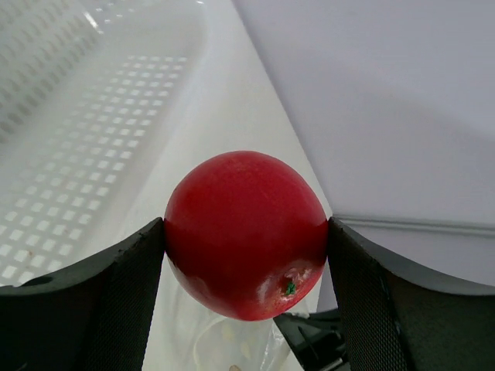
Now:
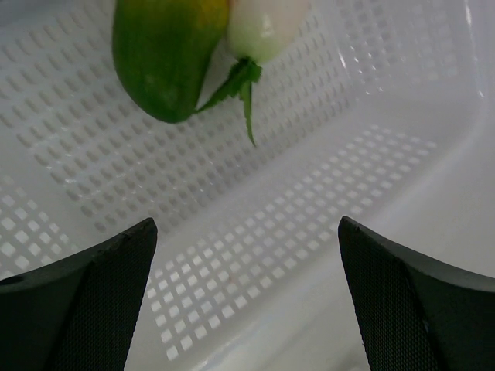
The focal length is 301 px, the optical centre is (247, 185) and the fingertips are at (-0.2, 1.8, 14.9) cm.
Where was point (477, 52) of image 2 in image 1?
out of view
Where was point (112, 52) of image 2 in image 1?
out of view
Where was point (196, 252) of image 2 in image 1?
out of view
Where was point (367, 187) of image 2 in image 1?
[142, 110]
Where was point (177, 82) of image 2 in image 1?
out of view
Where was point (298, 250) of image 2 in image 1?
[97, 189]
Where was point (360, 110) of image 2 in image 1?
[110, 44]
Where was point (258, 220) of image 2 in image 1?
[41, 183]
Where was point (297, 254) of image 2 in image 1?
[98, 194]
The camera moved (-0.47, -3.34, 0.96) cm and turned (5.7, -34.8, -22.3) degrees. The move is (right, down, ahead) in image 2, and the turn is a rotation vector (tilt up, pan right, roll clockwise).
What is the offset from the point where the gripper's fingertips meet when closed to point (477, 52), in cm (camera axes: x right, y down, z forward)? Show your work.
Same point in image 1: out of view, so can't triangulate
Estimated depth ~ 20.4 cm
Right of the camera ~ 15.8 cm
Down from the camera ~ -9.1 cm
From the fingertips = (right, down, depth) - fingertips = (15.8, -9.1, 20.4) - (-0.2, 1.8, 14.9) = (16.0, -10.9, 5.5) cm
Would the fingertips close on that exact spot? no
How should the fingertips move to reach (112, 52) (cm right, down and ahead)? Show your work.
Same point in image 1: out of view, so can't triangulate
Estimated depth ~ 17.9 cm
Right of the camera = (x - centre x) * depth / focal length = (112 - 247) * 17.9 / 301 = -8.0 cm
Down from the camera = (y - centre y) * depth / focal length = (52 - 185) * 17.9 / 301 = -7.9 cm
From the fingertips = (right, down, depth) - fingertips = (-8.0, -7.9, 17.9) - (-0.2, 1.8, 14.9) = (-7.8, -9.7, 3.0) cm
Would the fingertips close on that exact spot? no
